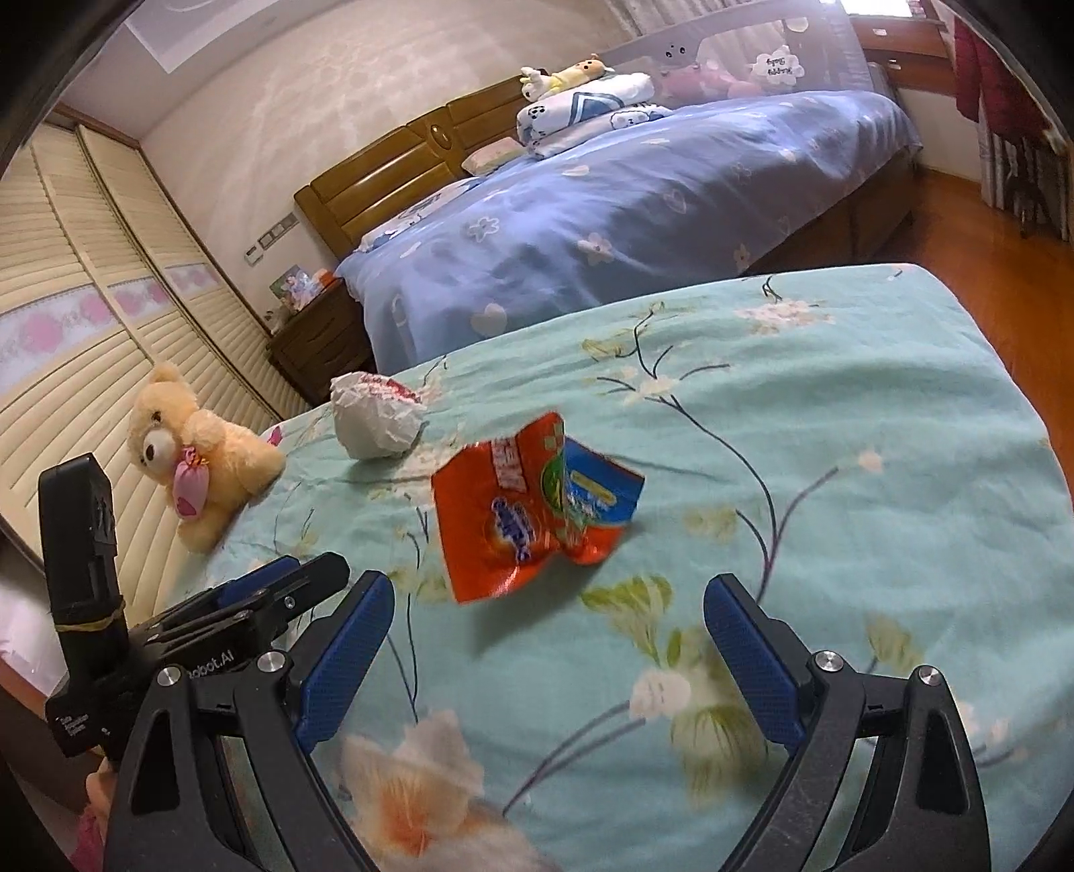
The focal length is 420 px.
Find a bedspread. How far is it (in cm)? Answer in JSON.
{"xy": [830, 440], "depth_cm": 13.2}
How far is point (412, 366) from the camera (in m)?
0.404
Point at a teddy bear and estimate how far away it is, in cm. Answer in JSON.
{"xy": [210, 464], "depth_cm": 34.4}
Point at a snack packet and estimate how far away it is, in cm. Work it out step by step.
Pixel: (531, 495)
Edges: (439, 533), (626, 469)
Span in pixels = sqrt((626 - 439)^2 + (533 - 469)^2) = 198 px
True span ≈ 7.2 cm
Depth = focal length * true span / span in pixels = 420 * 7.2 / 198 = 15.3 cm
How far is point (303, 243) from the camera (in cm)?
170.1
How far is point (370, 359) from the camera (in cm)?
190.5
